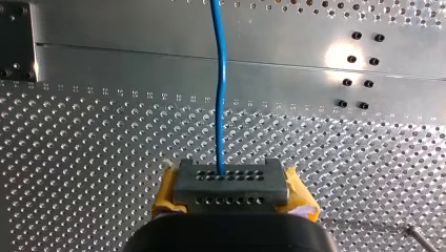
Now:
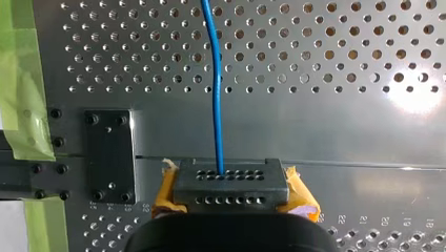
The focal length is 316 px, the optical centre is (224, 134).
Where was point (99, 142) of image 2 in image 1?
[5, 29]
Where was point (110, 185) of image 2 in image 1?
[15, 65]
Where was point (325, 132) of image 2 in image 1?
[181, 32]
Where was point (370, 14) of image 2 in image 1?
out of view
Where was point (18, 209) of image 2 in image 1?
out of view
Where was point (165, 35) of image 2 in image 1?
out of view
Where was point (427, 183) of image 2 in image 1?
[249, 73]
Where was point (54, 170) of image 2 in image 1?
out of view
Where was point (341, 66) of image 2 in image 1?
out of view
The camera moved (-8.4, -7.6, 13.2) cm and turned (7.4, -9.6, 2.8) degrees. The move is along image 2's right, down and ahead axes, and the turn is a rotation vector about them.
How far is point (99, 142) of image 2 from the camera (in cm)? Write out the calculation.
Same point in image 1: (5, 29)
Lens distortion: small
With the camera's turn undone = (5, 29) rotated by (-7.4, 9.6, -2.8) degrees = (78, 88)
Shift in y = 88 - 142 = -54 px
Pixels from centre = 88 - 134 = -46 px
Depth = (focal length * move down - pixels from centre * move ahead) / shift = (316 * (-7.6) - (-46) * 13.2) / (-54) = (-2401.6 - (-607.2)) / (-54) = -1794.4 / (-54) = 33.2 cm
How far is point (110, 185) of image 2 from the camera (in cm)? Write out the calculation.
Same point in image 1: (15, 65)
Lens distortion: small
With the camera's turn undone = (15, 65) rotated by (-7.4, 9.6, -2.8) degrees = (85, 119)
Shift in y = 119 - 185 = -66 px
Pixels from centre = 119 - 134 = -15 px
Depth = (focal length * move down - pixels from centre * move ahead) / shift = (316 * (-7.6) - (-15) * 13.2) / (-66) = (-2401.6 - (-198)) / (-66) = -2203.6 / (-66) = 33.4 cm
